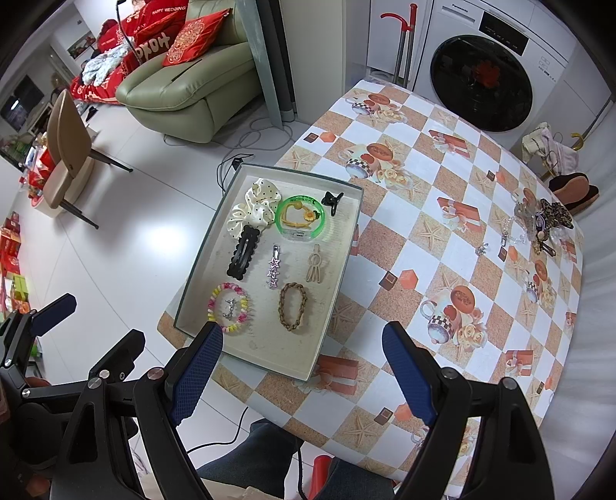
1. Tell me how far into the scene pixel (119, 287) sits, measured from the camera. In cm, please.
about 99.1cm
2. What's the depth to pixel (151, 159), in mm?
about 1194mm
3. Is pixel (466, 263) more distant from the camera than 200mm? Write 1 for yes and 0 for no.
1
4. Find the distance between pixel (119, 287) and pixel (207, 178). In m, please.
about 0.758m
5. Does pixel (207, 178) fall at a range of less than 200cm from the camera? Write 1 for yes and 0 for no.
1
